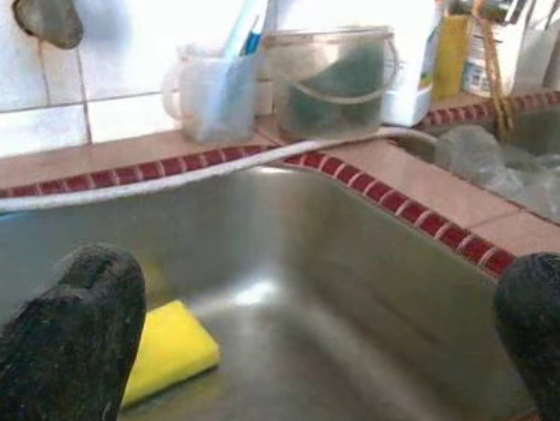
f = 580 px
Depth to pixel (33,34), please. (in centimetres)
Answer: About 44 centimetres.
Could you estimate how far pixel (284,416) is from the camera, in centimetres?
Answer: About 44 centimetres.
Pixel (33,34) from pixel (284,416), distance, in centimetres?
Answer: About 36 centimetres.
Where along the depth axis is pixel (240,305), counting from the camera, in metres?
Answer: About 0.53 metres.
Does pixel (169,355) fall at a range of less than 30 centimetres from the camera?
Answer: No.
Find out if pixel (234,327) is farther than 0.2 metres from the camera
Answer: Yes.
